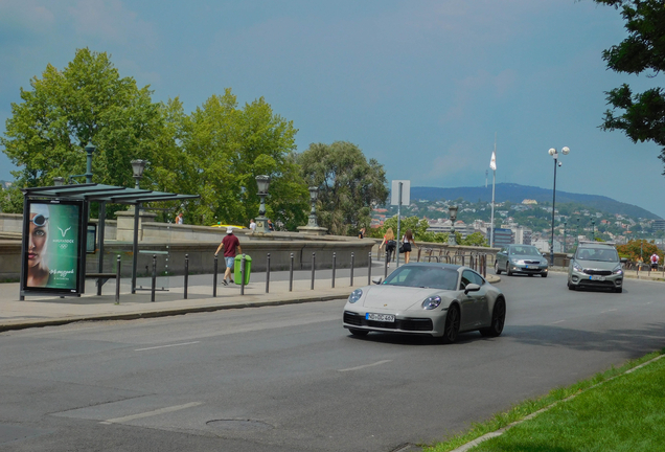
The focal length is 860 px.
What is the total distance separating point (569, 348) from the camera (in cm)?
1382

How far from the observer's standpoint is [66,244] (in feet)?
57.4

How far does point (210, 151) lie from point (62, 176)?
16806mm

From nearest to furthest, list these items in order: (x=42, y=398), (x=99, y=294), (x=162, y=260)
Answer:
(x=42, y=398)
(x=99, y=294)
(x=162, y=260)

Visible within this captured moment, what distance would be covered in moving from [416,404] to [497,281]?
2629 centimetres

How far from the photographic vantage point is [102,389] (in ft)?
28.2

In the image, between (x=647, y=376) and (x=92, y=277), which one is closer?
(x=647, y=376)

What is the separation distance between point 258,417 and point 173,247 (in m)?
20.3

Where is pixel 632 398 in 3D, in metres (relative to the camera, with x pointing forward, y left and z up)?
(8.26, -2.87, -1.65)

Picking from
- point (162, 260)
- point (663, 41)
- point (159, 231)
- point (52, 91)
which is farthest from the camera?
point (52, 91)

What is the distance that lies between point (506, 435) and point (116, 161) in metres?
63.1

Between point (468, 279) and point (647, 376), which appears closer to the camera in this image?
point (647, 376)

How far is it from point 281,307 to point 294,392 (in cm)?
1138

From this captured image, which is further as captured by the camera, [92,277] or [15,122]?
[15,122]

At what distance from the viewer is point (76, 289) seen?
17.5m

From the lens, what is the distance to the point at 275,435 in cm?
683

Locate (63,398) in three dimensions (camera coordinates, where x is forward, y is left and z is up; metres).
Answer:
(8.06, 2.52, -1.61)

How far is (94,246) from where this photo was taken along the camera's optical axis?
20.1 metres

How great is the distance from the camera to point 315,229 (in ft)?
160

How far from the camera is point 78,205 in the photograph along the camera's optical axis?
1744cm

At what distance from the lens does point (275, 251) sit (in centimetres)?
3269

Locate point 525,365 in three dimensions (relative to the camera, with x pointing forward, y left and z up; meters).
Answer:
(11.71, -2.62, -1.90)

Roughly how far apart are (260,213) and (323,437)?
38.4 metres
